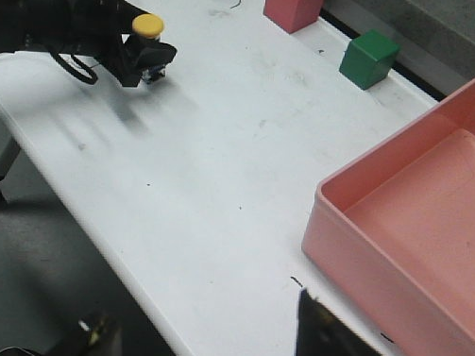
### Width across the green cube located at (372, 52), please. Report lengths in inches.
2.5in or so.

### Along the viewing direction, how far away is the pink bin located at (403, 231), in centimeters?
About 50.0cm from the camera.

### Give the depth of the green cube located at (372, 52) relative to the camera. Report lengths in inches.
23.2in or so.

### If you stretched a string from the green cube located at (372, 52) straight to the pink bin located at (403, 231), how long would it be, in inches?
9.5in

